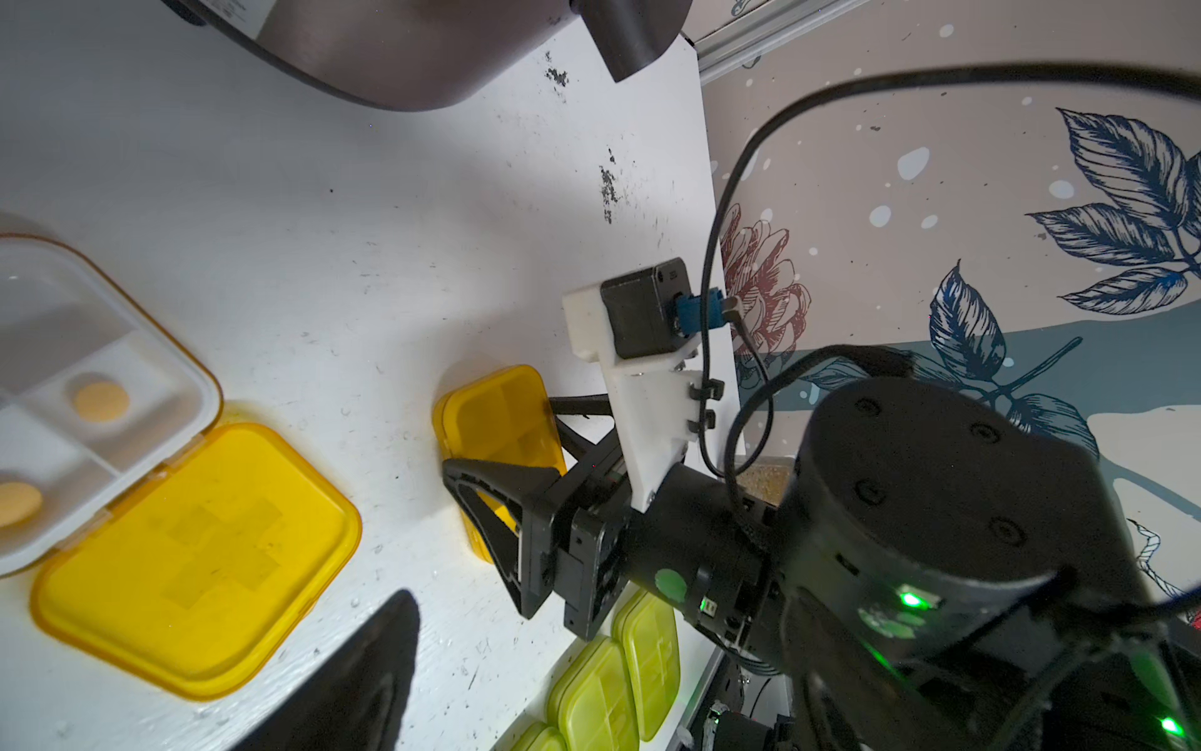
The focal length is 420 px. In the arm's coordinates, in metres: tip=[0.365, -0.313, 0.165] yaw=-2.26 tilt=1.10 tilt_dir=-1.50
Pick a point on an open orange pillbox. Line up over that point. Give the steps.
Open orange pillbox: pixel (195, 559)
Going straight down, the gripper lands at: (317, 537)
Error right in the image ≈ -0.038 m
Error up in the image ≈ -0.003 m
Image right, in the arm's axes = (cos(yaw), sin(yaw)) = (cos(-2.26), sin(-2.26)) = (-0.636, -0.772)
Image up, in the arm's axes = (-sin(yaw), cos(yaw)) = (0.772, -0.636)
Move = error right * image right + error up * image up = -0.038 * (-0.636, -0.772) + (-0.003) * (0.772, -0.636) = (0.022, 0.031) m
Goal = tip + move = (0.365, -0.313) + (0.022, 0.031) = (0.387, -0.282) m
Distance to move = sqrt(0.022^2 + 0.031^2) = 0.038 m
Lined up already (within 0.02 m)? 0.038 >= 0.02, so no
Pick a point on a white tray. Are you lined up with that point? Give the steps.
White tray: pixel (131, 338)
Going straight down, the gripper lands at: (317, 537)
Error right in the image ≈ -0.065 m
Error up in the image ≈ 0.065 m
Image right, in the arm's axes = (cos(yaw), sin(yaw)) = (cos(-2.26), sin(-2.26)) = (-0.636, -0.772)
Image up, in the arm's axes = (-sin(yaw), cos(yaw)) = (0.772, -0.636)
Move = error right * image right + error up * image up = -0.065 * (-0.636, -0.772) + 0.065 * (0.772, -0.636) = (0.092, 0.009) m
Goal = tip + move = (0.365, -0.313) + (0.092, 0.009) = (0.457, -0.304) m
Distance to move = sqrt(0.092^2 + 0.009^2) = 0.092 m
Lined up (within 0.02 m)? 0.092 >= 0.02, so no
